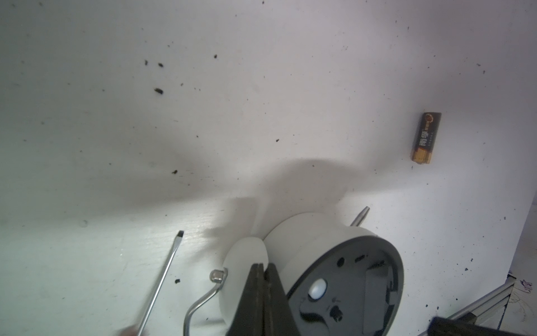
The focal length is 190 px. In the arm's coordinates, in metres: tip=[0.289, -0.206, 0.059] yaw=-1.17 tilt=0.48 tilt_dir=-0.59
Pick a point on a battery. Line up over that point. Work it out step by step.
Battery: at (422, 153)
Where the gripper would land: (238, 224)
Gap right in the picture ≈ 0.194 m
Gap up in the picture ≈ 0.040 m
Picture right, in the arm's axes = (cos(yaw), sin(yaw)) = (cos(-1.17), sin(-1.17)) = (0.390, -0.921)
Picture up, in the arm's axes = (-sin(yaw), cos(yaw)) = (0.921, 0.390)
Move = gap right × picture right + gap up × picture up = 0.194 × (0.390, -0.921) + 0.040 × (0.921, 0.390) = (0.113, -0.163) m
Goal = tip + move = (0.289, -0.206) + (0.113, -0.163) = (0.402, -0.369) m
Length of the move = √(0.113² + (-0.163)²) = 0.198 m
Already lined up (within 0.02 m)? 0.198 ≥ 0.02, so no
